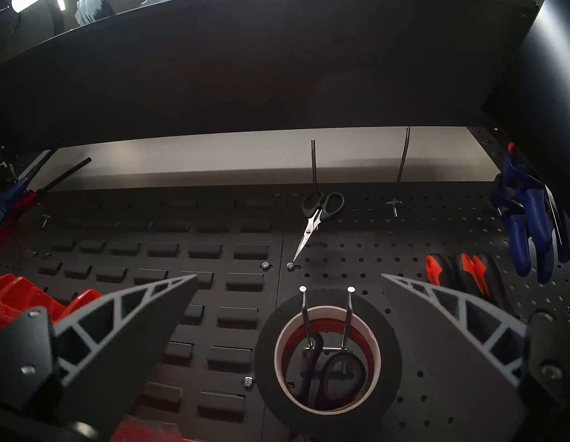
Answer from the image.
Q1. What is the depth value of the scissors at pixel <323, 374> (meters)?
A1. 0.250

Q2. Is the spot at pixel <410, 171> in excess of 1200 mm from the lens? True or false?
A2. False

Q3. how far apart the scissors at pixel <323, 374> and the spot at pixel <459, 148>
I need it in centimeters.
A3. 74.9

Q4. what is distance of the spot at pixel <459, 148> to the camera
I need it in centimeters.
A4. 71.4

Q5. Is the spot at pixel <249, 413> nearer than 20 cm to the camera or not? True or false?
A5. False

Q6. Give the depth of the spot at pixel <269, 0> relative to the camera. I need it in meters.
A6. 0.416

